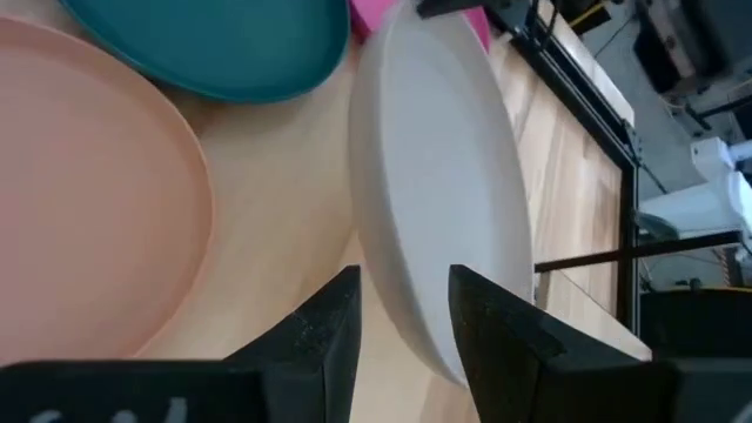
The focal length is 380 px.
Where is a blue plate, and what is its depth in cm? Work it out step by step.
Position in the image: (243, 51)
Edges: (111, 51), (343, 51)
Size in pixels = 343 - 111 = 232 px
True size ≈ 15.4 cm
Depth = focal length * true size / size in pixels = 380 * 15.4 / 232 = 25.2 cm
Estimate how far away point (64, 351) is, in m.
0.182
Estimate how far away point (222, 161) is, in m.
0.250
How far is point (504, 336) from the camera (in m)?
0.072
